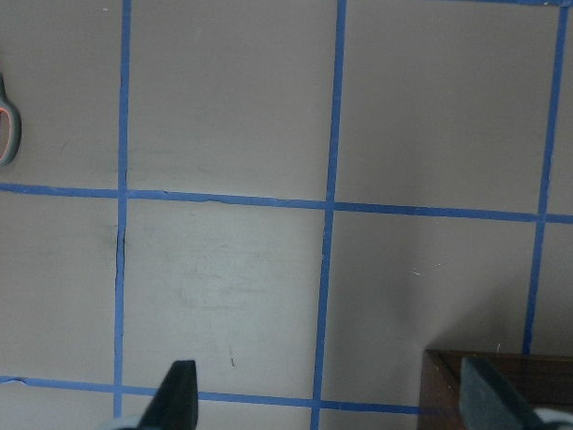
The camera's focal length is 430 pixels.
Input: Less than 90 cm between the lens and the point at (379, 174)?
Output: Yes.
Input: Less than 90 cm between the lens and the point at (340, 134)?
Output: Yes.
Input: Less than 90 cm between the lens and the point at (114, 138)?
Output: Yes.
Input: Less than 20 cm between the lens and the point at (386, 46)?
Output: No.
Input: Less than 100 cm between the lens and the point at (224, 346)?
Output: Yes.
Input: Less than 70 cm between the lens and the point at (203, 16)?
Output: Yes.
